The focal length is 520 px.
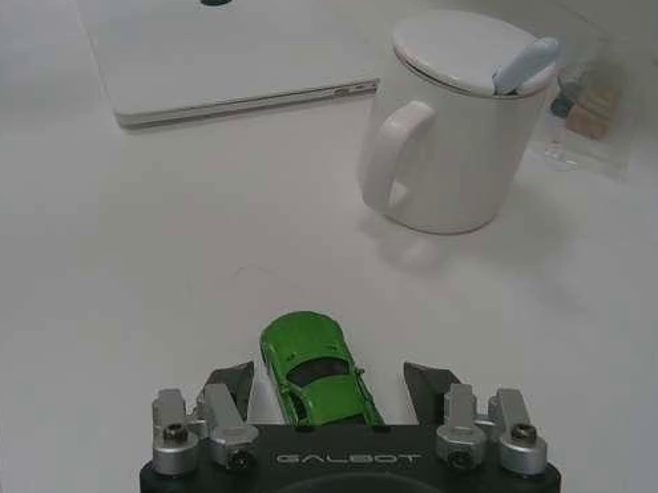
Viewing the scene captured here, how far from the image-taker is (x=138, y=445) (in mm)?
205

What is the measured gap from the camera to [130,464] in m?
0.199

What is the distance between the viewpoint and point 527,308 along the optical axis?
0.281 meters

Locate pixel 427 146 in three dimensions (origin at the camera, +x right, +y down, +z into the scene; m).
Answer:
(0.049, -0.050, 0.266)

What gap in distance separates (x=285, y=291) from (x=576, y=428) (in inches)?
5.90

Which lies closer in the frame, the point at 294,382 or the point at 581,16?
the point at 294,382

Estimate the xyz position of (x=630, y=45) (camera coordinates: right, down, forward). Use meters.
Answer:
(0.290, -0.194, 0.517)

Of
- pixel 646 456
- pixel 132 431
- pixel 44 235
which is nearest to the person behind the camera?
pixel 132 431

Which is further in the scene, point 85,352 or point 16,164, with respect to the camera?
point 16,164

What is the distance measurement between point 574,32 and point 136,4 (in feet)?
1.373

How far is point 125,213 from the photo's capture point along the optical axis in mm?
289

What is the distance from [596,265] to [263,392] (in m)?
0.210

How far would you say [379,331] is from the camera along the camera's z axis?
0.847 ft

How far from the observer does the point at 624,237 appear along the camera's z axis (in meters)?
0.331

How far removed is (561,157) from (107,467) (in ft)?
1.118

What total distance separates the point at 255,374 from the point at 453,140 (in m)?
0.149

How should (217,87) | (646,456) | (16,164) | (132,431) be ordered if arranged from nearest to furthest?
(132,431)
(646,456)
(16,164)
(217,87)

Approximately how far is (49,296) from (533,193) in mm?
295

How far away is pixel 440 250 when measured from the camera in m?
0.301

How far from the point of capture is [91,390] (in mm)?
218

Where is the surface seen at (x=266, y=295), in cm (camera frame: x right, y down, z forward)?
(-3.2, 2.5, 26.4)

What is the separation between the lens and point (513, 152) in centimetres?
28.0

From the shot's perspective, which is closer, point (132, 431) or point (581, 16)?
point (132, 431)
